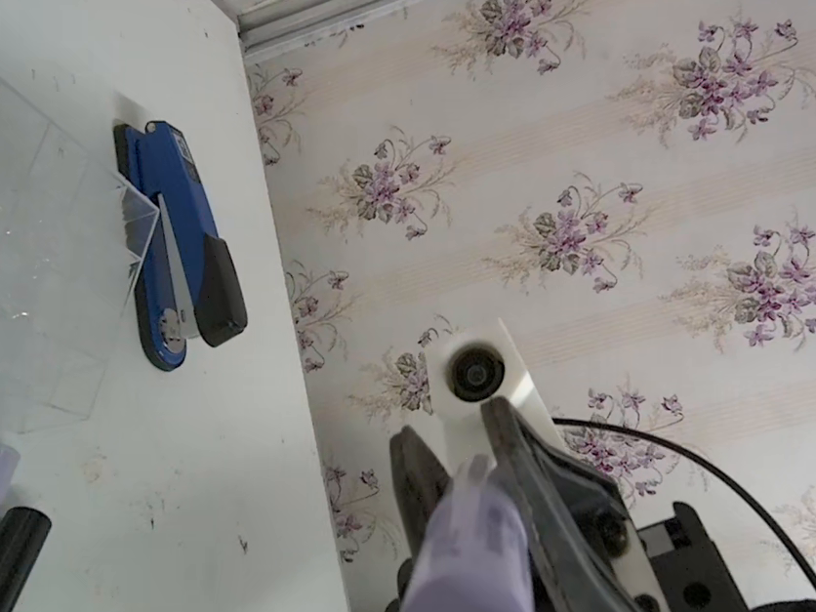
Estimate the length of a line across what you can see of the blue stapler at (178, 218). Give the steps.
Actual span ≈ 13.5 cm
Edge pixels: (166, 123), (194, 332)
Span in pixels = √((194 - 166)² + (332 - 123)²) = 211 px
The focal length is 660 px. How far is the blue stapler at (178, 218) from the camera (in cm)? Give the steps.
Depth = focal length × actual span / span in pixels = 660 × 13.5 / 211 = 42.2 cm
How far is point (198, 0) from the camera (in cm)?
62.5
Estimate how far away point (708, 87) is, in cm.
70.3
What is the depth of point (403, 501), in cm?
13.2
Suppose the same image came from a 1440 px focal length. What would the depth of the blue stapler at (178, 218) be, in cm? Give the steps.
Depth = focal length × actual span / span in pixels = 1440 × 13.5 / 211 = 92.1 cm
